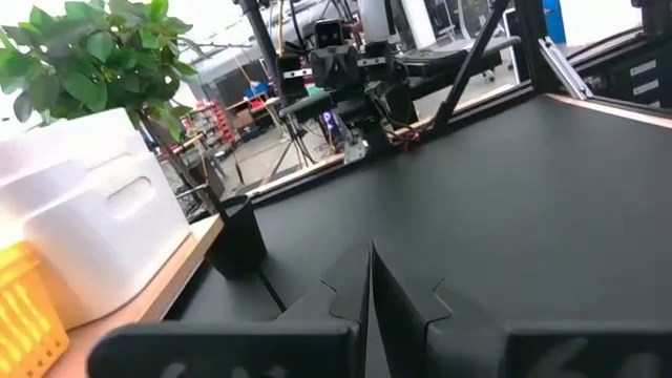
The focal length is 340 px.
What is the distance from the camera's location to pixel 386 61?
59.0 centimetres

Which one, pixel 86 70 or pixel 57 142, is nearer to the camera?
pixel 57 142

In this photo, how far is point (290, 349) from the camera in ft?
0.112

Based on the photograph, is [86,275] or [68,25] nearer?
[86,275]

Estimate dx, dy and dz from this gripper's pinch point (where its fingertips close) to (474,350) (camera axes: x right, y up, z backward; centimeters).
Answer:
(0.7, -0.1, 6.6)

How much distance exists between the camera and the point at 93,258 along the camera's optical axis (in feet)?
0.754

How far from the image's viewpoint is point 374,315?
0.305ft

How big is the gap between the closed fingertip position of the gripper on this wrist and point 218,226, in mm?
277

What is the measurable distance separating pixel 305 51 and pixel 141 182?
0.344 metres

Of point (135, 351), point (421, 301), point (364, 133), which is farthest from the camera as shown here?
point (364, 133)

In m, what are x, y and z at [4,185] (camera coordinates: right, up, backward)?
(-0.192, 0.003, -0.194)

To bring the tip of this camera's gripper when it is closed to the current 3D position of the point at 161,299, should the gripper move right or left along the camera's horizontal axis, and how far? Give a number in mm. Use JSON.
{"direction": "left", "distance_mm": 140}

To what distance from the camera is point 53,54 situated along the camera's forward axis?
14.31 inches

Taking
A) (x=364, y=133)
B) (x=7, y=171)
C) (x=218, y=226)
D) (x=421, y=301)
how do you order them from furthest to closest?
(x=364, y=133) > (x=218, y=226) > (x=7, y=171) > (x=421, y=301)

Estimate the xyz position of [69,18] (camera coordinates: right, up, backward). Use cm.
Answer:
(-30.0, 19.2, -37.5)

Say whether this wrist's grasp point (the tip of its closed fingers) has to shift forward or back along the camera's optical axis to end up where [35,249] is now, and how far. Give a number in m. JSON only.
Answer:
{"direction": "forward", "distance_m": 0.098}

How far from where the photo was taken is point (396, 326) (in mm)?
75

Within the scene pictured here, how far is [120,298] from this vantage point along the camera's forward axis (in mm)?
243

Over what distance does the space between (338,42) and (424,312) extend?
0.526 metres

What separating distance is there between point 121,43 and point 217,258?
31.2 cm

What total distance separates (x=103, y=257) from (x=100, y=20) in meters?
0.304

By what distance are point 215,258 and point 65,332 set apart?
0.284m

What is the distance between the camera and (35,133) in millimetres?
216

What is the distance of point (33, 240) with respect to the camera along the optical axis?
0.673ft

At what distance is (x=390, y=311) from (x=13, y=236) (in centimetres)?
24.0

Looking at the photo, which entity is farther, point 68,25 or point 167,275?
point 68,25

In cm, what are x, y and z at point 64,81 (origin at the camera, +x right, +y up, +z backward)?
(-30.0, 12.0, -36.7)
